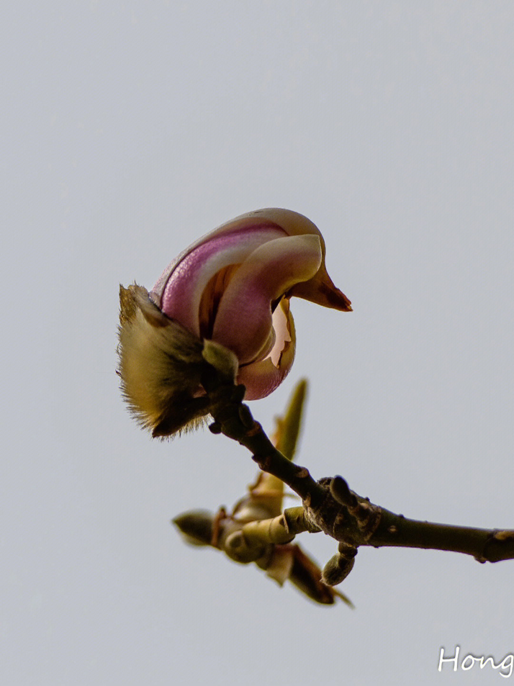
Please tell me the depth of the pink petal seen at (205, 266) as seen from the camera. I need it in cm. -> approximately 26.4 centimetres
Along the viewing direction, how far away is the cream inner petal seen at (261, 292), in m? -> approximately 0.262 metres
